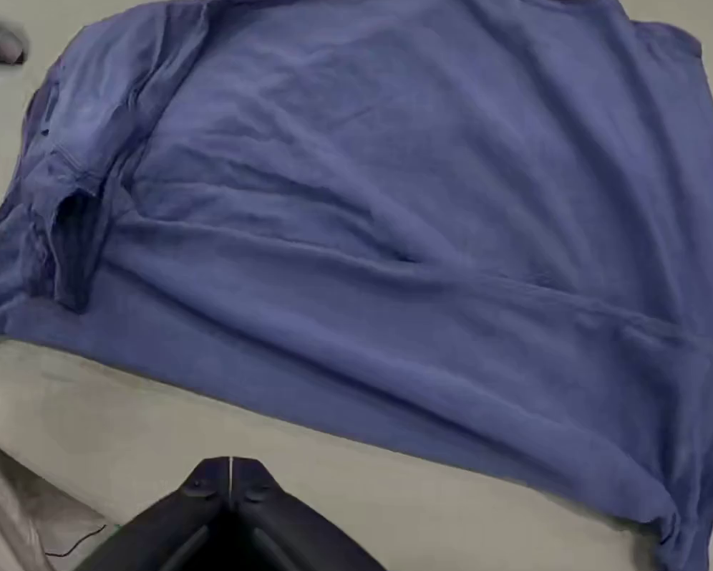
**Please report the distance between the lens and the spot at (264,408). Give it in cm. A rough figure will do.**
20 cm.

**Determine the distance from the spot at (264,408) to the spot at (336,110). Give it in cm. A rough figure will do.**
19 cm.

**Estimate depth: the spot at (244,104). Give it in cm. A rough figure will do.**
25 cm.

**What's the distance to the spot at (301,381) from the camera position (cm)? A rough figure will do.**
20 cm.

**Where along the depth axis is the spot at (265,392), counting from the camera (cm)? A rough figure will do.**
20 cm.

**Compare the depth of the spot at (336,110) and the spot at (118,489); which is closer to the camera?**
The spot at (118,489).

